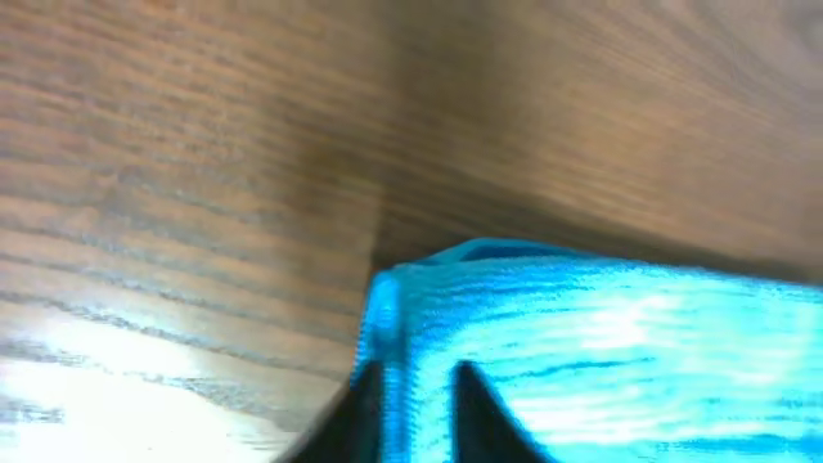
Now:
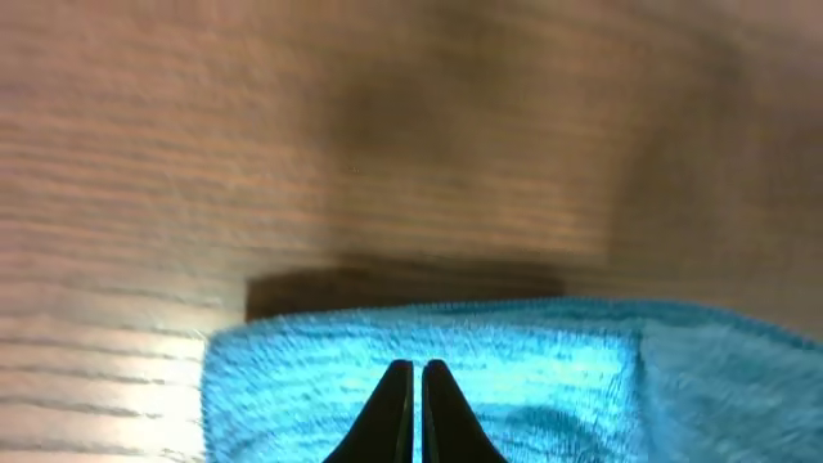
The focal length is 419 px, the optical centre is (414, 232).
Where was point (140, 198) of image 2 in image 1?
[218, 103]
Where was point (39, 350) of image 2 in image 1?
[77, 248]
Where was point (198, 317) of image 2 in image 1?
[258, 239]
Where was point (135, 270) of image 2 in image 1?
[198, 178]
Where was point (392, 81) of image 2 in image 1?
[476, 41]
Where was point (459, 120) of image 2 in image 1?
[528, 91]
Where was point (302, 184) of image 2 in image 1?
[380, 122]
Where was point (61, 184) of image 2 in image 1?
[137, 72]
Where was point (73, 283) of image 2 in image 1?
[129, 180]
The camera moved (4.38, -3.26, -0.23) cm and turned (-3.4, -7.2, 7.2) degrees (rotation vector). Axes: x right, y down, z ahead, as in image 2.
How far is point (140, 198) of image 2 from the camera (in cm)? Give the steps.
Match in image 1: (218, 103)
Lens distortion: small
Corrected for the turn = (218, 103) rotated by (3.4, 7.2, -7.2) degrees = (261, 104)
Disparity in x = 261 - 140 = 121 px
Pixels from centre = 261 - 414 = -153 px
Depth = (focal length · move right - pixels from centre · move ahead) / disparity = (419 · 4.38 - (-153) · (-0.23)) / 121 = (1835.22 - 35.19) / 121 = 1800.03 / 121 = 14.9 cm
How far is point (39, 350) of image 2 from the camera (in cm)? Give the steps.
Match in image 1: (77, 248)
Lens distortion: small
Corrected for the turn = (77, 248) rotated by (3.4, 7.2, -7.2) degrees = (160, 258)
Disparity in x = 160 - 39 = 121 px
Pixels from centre = 160 - 414 = -254 px
Depth = (focal length · move right - pixels from centre · move ahead) / disparity = (419 · 4.38 - (-254) · (-0.23)) / 121 = (1835.22 - 58.42) / 121 = 1776.8 / 121 = 14.7 cm
